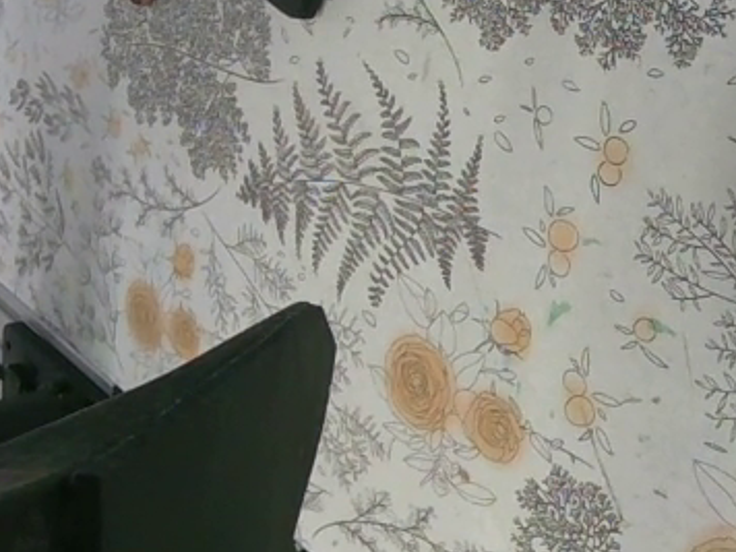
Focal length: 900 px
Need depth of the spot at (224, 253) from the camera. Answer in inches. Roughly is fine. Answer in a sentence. From the viewpoint of this photo, the spot at (224, 253) is 18 inches away.
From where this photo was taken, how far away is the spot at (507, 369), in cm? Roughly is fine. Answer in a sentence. The camera sees the spot at (507, 369) at a depth of 33 centimetres.
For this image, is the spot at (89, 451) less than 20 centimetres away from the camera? yes
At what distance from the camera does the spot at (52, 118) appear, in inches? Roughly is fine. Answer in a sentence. The spot at (52, 118) has a depth from the camera of 23 inches.
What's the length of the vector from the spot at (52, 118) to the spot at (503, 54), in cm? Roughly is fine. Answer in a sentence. The Euclidean distance from the spot at (52, 118) to the spot at (503, 54) measures 36 centimetres.
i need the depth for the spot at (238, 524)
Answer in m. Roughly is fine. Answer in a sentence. In camera coordinates, the spot at (238, 524) has a depth of 0.12 metres.
